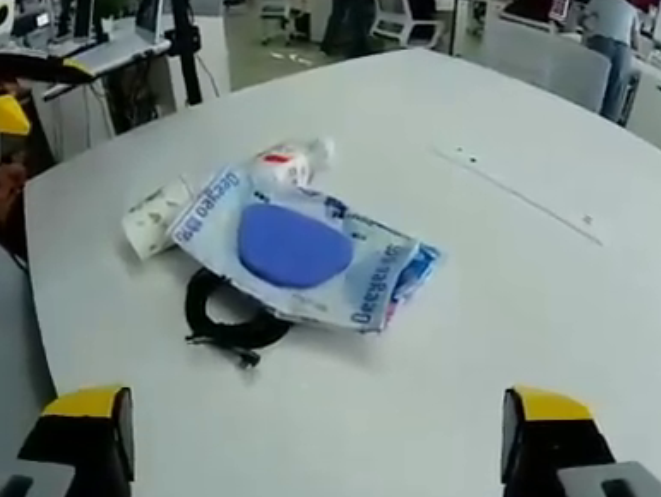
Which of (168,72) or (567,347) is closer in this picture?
(567,347)

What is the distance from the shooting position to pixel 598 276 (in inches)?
13.36

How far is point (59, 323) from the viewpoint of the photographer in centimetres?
28.9

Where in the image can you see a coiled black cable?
[233,311]

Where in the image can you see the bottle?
[290, 163]

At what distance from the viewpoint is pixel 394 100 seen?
67.9cm

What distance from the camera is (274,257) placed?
1.030 ft

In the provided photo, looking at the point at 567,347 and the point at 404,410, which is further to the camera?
the point at 567,347

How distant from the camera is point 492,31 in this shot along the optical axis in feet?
3.10

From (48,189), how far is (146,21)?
406 millimetres

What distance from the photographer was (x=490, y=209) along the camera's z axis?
425 mm

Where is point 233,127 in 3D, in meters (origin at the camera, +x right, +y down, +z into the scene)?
(-0.167, -0.209, 0.588)

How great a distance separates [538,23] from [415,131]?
213.5cm

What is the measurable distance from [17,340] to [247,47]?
4516 mm

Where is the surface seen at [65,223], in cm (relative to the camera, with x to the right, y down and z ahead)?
(-36.3, -3.0, 40.1)

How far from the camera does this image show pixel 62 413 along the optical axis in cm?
7.2

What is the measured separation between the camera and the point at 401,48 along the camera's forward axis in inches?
101.87

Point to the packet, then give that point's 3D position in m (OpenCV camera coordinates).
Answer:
(300, 249), at (-0.026, 0.001, 0.321)

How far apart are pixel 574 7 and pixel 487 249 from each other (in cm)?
323.9

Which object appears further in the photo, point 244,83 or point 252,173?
point 244,83
